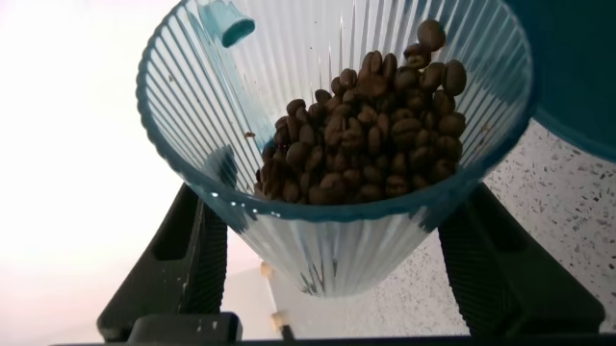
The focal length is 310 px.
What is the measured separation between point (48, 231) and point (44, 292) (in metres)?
0.266

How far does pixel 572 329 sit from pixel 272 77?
0.120 meters

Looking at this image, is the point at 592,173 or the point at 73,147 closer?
the point at 592,173

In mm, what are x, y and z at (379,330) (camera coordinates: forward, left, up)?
(459, -115, -235)

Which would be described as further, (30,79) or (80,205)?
(80,205)

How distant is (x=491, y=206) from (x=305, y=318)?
0.896m

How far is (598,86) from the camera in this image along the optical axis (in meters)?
0.122

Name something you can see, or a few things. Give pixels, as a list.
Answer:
- solid (367,125)
- cup (327,106)

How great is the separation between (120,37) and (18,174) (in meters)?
0.304

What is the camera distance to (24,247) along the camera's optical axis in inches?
25.32

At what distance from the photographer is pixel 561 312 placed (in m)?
0.064

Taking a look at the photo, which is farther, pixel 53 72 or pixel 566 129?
pixel 53 72

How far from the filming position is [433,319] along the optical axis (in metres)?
0.332

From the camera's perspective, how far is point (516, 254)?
3.00 inches

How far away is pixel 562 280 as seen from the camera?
0.228 feet

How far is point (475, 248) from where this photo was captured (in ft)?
0.277

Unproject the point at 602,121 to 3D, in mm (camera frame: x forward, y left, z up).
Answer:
(109, -106, 18)

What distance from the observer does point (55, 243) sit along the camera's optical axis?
0.669 m
